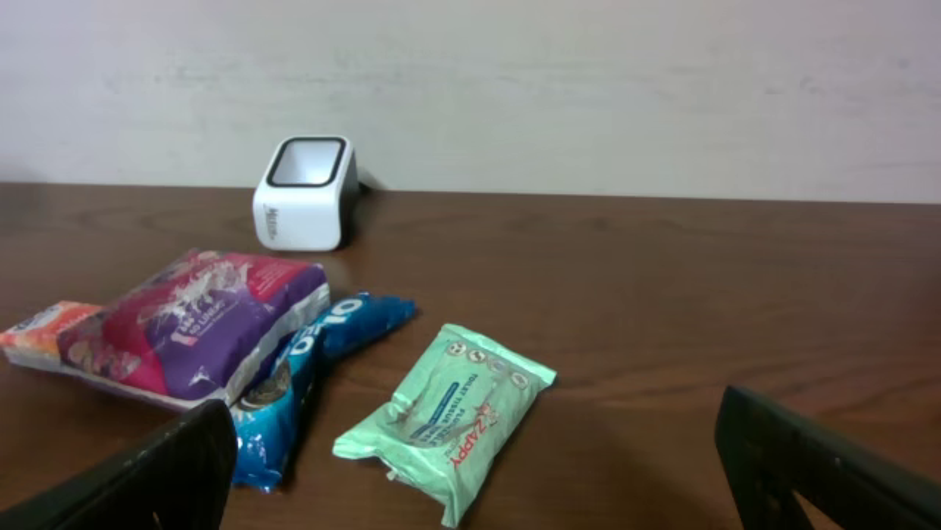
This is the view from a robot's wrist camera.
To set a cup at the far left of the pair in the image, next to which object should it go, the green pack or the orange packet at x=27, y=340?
the orange packet
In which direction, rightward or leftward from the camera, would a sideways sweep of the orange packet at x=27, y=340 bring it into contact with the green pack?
rightward
